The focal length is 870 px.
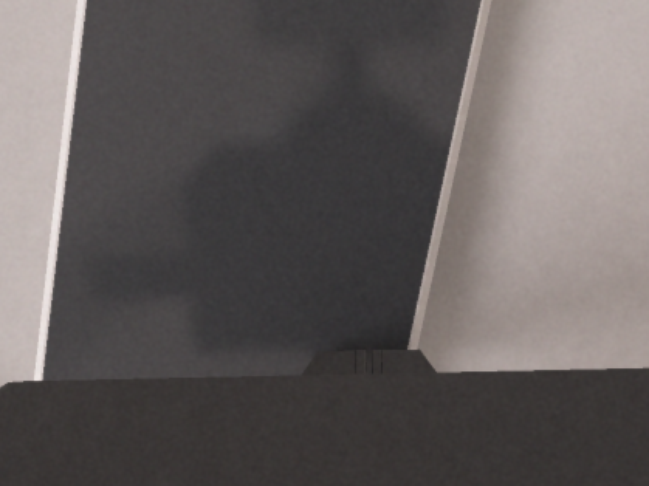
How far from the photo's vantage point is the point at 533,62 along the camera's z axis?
6.19 inches

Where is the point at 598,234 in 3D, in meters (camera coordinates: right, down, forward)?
(0.053, -0.002, 0.166)

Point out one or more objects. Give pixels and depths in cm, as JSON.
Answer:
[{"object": "phone", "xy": [256, 121], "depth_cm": 15.3}]

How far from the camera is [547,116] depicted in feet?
0.52

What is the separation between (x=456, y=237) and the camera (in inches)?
6.56

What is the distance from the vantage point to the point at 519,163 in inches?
6.39

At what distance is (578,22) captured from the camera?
0.508 ft

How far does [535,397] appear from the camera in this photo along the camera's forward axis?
0.10 m

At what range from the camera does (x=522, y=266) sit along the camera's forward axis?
0.17 m

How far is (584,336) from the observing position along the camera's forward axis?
171 millimetres
